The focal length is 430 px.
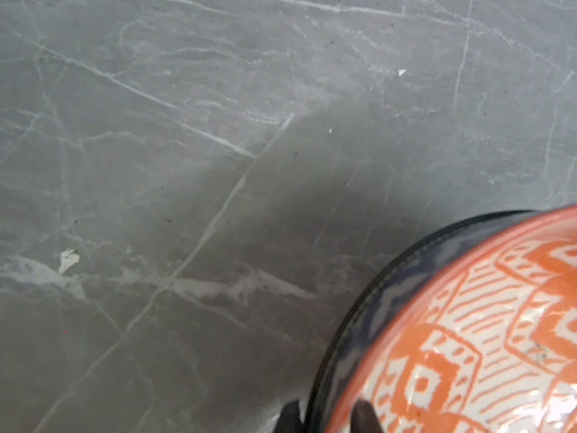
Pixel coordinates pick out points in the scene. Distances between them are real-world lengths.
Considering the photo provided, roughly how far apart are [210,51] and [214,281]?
7.9 centimetres

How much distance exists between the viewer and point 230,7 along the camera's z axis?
0.524 ft

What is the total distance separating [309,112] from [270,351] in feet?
0.272

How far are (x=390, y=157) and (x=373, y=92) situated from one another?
0.025 m

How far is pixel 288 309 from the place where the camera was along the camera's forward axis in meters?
0.160

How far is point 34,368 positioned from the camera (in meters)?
0.156

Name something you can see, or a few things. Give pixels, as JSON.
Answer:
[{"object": "dark blue bowl", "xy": [358, 311]}]

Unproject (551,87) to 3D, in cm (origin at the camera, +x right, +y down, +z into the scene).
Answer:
(10.9, -5.0, 16.5)

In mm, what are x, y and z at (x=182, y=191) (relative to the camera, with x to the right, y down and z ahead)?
(-37, -9, 159)

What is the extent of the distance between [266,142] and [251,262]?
0.041 m

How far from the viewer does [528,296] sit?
0.122 meters

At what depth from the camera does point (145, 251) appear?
15.8cm

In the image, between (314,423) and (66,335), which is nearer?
(314,423)

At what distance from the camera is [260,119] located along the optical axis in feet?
0.525

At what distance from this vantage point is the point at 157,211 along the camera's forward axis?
0.158 m

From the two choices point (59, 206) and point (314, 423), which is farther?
point (59, 206)

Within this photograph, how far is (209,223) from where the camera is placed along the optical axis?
0.159 meters
